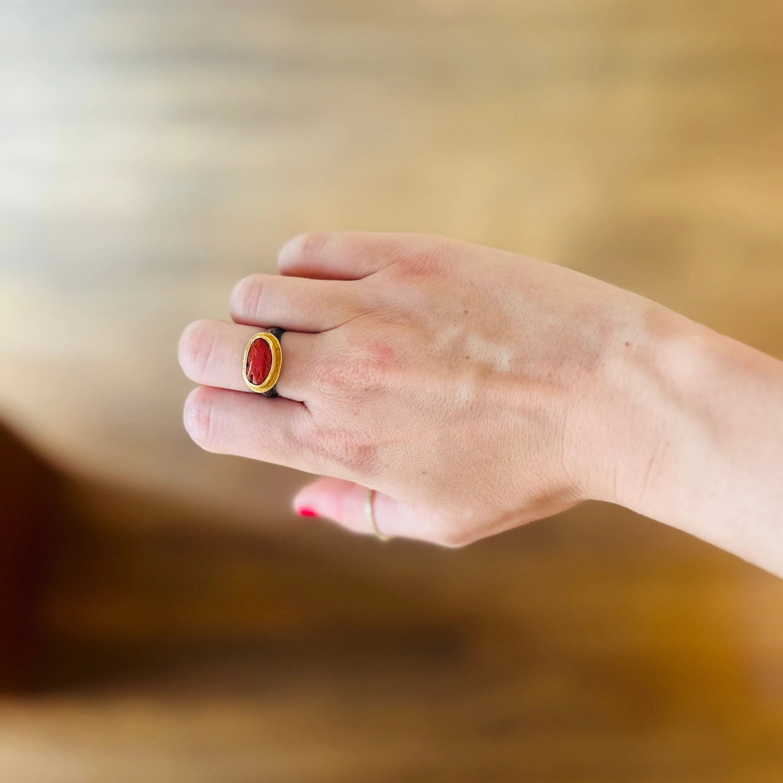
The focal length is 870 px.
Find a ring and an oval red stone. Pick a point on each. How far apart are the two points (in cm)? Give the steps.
Ring: pixel (263, 362), depth ≈ 24.2 cm
Oval red stone: pixel (258, 362), depth ≈ 24.3 cm
Gap across the image ≈ 0.1 cm
Depth gap = 24.3 - 24.2 = 0.1 cm
Straight-line distance = sqrt(gap across the image^2 + depth gap^2) = sqrt(0.1^2 + 0.1^2) = 0.1 cm
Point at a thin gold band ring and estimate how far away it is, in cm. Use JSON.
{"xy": [372, 516], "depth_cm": 27.2}
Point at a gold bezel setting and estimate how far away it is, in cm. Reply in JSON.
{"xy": [272, 369], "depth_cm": 24.2}
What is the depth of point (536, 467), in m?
0.244
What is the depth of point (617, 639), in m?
0.325
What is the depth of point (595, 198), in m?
0.311
